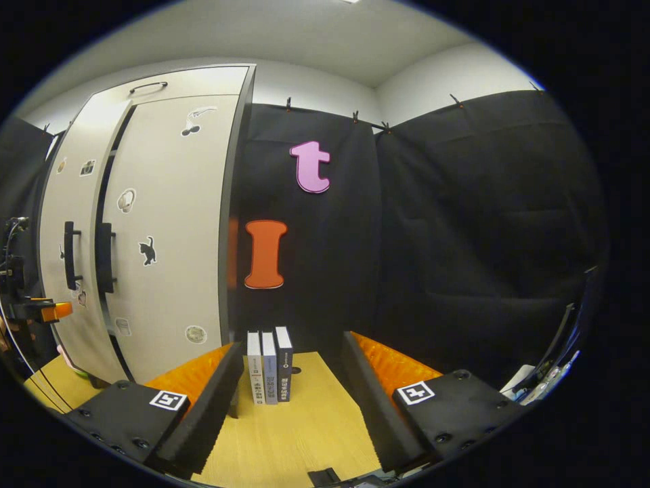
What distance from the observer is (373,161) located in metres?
1.060

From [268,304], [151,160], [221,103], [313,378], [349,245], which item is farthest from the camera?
[349,245]

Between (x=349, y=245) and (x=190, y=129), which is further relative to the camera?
(x=349, y=245)

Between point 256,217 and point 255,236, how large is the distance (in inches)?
3.69

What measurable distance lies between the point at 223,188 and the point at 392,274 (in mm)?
856

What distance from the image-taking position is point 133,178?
26.5 cm

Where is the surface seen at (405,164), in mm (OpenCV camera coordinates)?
(423, -448, 979)

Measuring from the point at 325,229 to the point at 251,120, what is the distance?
28.80 inches

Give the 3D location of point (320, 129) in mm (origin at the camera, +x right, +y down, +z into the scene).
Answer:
(4, -683, 1005)

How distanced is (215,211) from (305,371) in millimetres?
752

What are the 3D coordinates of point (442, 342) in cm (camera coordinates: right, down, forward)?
(50.7, 44.3, 71.6)

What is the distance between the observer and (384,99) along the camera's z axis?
1490mm

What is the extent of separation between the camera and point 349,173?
1015 mm

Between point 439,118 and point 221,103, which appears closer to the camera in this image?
point 221,103

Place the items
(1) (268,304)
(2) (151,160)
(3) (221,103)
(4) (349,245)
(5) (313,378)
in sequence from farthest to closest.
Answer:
(4) (349,245)
(1) (268,304)
(5) (313,378)
(3) (221,103)
(2) (151,160)

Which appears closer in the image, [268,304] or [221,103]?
[221,103]

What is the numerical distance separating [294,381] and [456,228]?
2.958 ft

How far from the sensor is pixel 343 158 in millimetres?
1026

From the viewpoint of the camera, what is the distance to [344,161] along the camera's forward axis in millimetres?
1023

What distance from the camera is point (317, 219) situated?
0.941m

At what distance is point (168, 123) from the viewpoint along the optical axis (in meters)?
0.292

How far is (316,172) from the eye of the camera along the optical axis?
96.3cm

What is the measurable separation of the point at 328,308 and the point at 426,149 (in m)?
0.959
